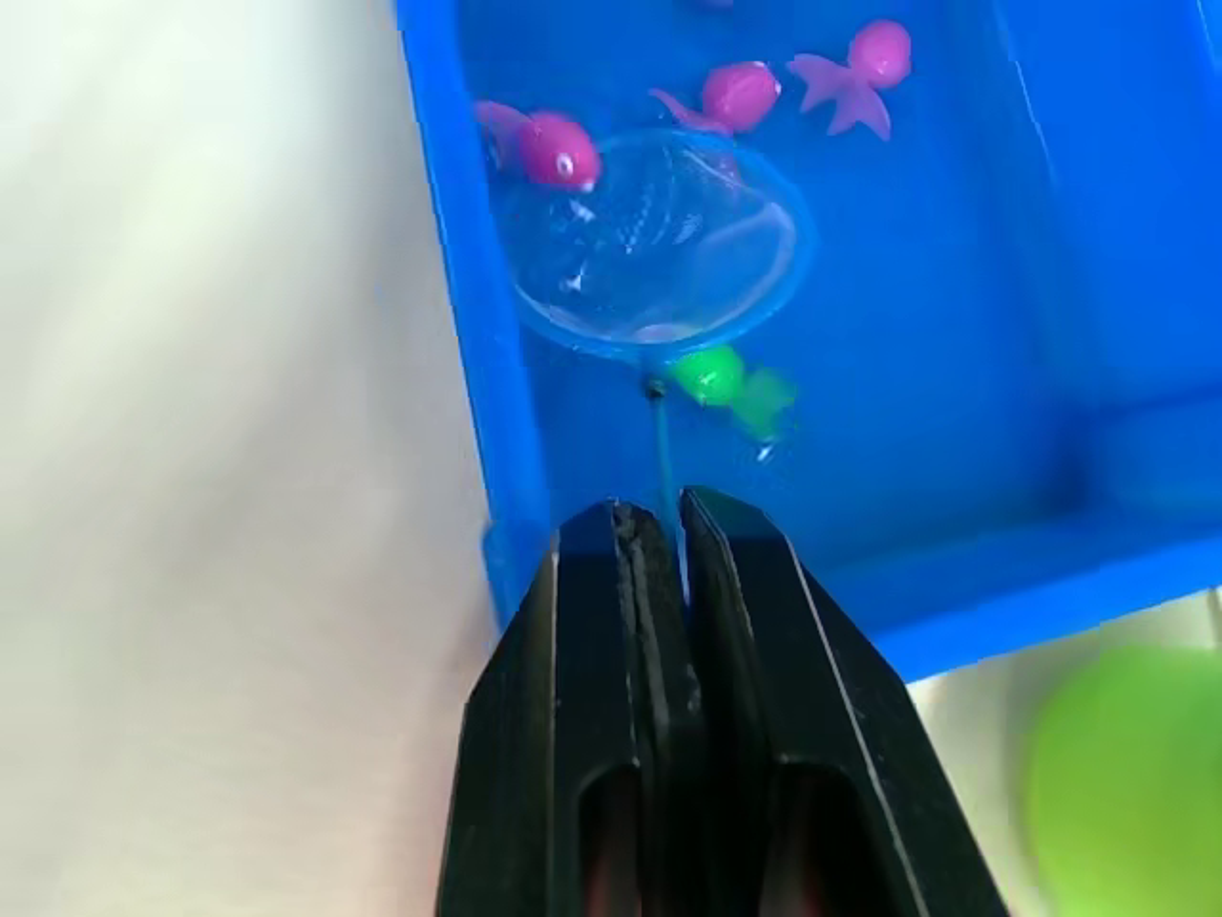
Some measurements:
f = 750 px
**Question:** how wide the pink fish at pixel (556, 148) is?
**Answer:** 1.7 cm

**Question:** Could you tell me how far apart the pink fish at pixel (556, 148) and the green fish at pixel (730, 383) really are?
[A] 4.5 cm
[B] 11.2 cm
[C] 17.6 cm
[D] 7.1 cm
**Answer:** D

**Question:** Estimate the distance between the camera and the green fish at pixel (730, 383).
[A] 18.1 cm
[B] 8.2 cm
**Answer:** A

